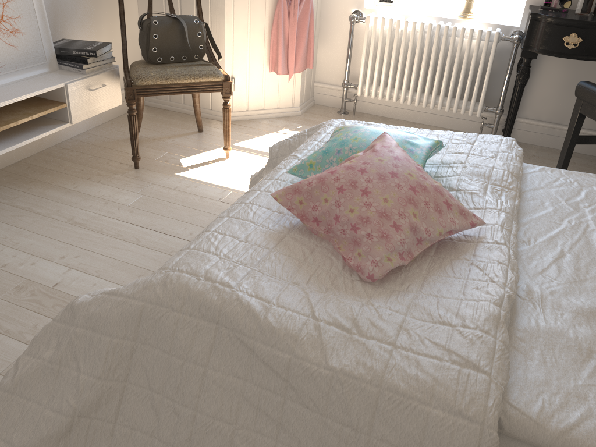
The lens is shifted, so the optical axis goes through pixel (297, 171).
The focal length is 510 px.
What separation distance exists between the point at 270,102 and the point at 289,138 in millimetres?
1338

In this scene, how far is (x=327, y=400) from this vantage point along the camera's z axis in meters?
0.87

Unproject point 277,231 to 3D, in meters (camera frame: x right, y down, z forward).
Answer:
(-0.05, 0.14, 1.22)

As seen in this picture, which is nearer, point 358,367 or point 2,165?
point 358,367

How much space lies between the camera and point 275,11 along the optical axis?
303 centimetres

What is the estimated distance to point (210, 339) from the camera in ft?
3.20

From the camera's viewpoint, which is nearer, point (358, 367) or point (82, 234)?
point (358, 367)

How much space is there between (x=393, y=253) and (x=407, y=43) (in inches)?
94.7

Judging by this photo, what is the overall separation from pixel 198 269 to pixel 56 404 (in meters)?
0.38

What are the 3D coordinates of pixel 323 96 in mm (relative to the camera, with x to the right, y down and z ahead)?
(179, -535, 3639)

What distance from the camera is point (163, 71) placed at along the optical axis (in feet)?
8.12

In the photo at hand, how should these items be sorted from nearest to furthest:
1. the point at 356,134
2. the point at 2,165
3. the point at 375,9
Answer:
the point at 356,134 < the point at 2,165 < the point at 375,9

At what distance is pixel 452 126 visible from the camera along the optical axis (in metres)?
3.38

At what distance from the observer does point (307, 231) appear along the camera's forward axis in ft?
4.02

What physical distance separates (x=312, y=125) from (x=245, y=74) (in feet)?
1.74

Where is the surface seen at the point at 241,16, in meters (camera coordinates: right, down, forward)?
(-0.33, -0.91, 3.02)

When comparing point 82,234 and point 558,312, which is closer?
point 558,312

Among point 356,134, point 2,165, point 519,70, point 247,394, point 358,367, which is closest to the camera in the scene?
point 358,367

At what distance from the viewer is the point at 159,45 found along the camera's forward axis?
2497 mm

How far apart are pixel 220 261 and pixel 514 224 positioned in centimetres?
73

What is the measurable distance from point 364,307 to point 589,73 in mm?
2683

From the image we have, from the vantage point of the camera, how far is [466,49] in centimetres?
303

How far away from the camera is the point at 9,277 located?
1.77 meters
